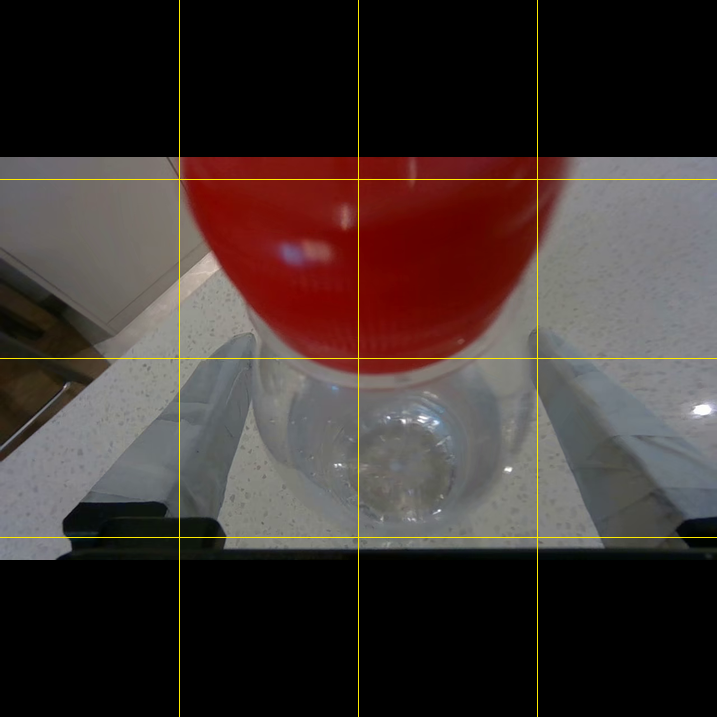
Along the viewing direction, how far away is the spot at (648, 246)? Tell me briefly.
The spot at (648, 246) sits about 10.9 inches away.

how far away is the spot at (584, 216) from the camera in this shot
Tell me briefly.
The spot at (584, 216) sits about 11.7 inches away.

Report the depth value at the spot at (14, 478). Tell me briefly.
Close to 9.5 inches.

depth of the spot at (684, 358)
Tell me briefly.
The depth is 9.3 inches.

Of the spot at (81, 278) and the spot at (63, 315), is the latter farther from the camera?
Yep.

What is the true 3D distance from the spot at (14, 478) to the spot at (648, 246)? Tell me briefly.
About 19.2 inches, straight-line.

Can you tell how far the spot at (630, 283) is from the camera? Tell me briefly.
10.4 inches.

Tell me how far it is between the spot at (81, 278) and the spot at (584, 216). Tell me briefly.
I get 59.6 inches.

